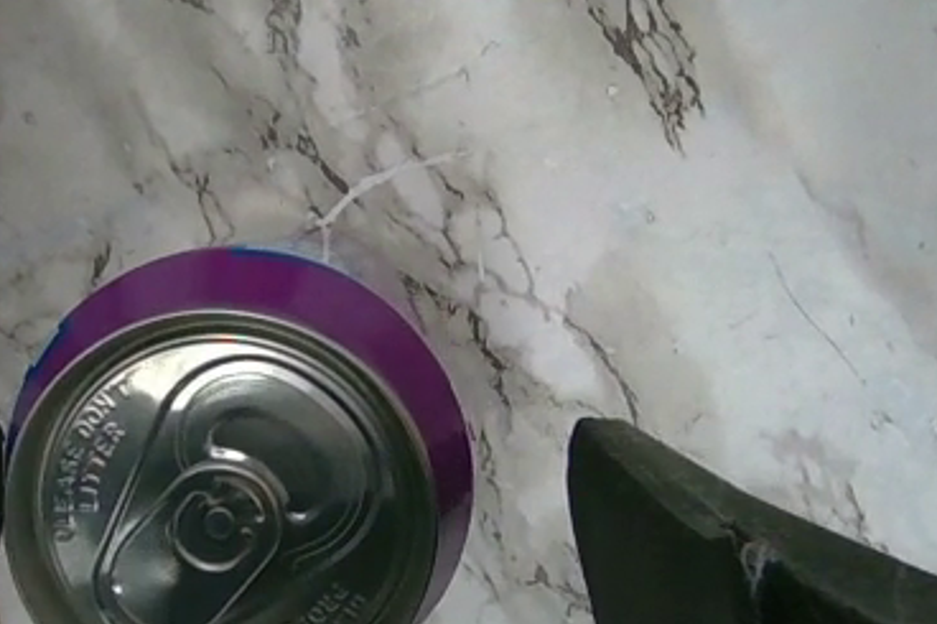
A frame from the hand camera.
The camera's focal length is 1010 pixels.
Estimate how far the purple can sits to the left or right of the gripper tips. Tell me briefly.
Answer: 0.5 cm to the left.
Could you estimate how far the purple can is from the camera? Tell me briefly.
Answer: Roughly 12.1 cm from the viewpoint.
